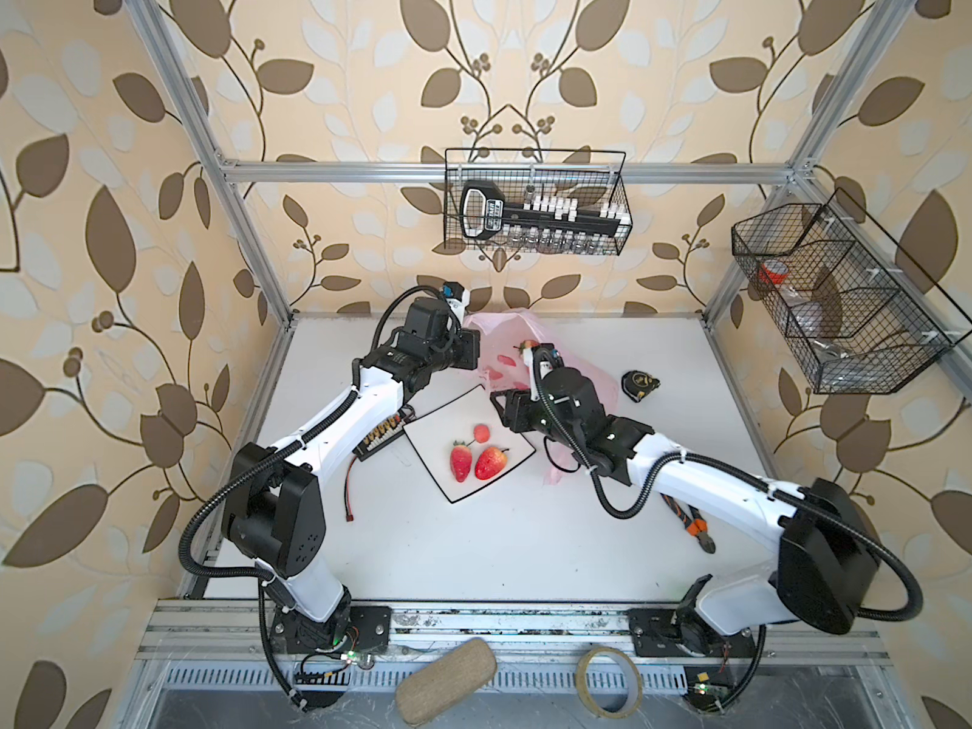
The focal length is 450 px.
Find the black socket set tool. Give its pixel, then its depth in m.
(485, 209), 0.856 m
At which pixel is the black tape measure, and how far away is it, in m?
(636, 384), 1.045 m
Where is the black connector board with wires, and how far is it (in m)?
(392, 429), 0.997 m
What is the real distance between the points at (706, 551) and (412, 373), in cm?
65.6
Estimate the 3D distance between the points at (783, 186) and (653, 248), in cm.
27.9
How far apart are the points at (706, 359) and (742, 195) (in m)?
0.391
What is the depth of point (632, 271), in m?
1.150
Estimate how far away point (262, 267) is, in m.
1.131
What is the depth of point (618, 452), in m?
0.575
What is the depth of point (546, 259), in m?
1.135
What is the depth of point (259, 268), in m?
1.135
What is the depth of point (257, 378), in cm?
116.5
